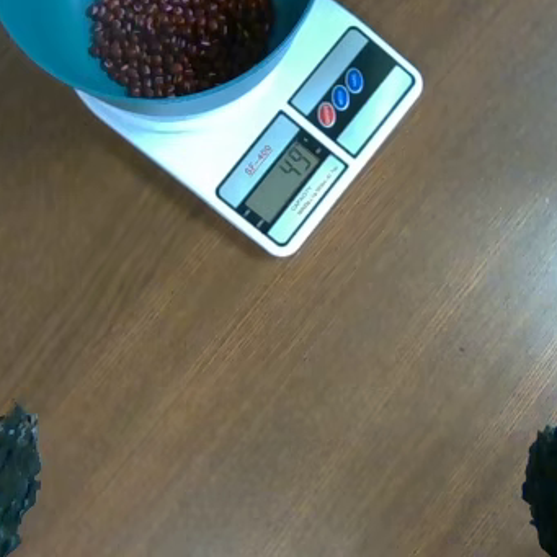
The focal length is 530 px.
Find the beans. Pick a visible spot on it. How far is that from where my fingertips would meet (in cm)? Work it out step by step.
Where the fingertips would meet: at (286, 451), depth: about 9.5 cm
Beans: at (177, 26), depth: about 31.0 cm
Forward = object depth - fingertip depth = 31.0 - 9.5 = 21.5 cm
Right of the fingertips: about -6.6 cm
Down from the fingertips: about -17.3 cm
Straight-line distance = sqrt(forward^2 + right^2 + down^2) = sqrt(21.5^2 + (-6.6)^2 + (-17.3)^2) = 28.4 cm
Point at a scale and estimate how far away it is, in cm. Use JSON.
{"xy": [307, 157], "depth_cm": 33.3}
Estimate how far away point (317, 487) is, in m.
0.332
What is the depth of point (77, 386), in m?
0.335
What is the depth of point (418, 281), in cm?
34.6
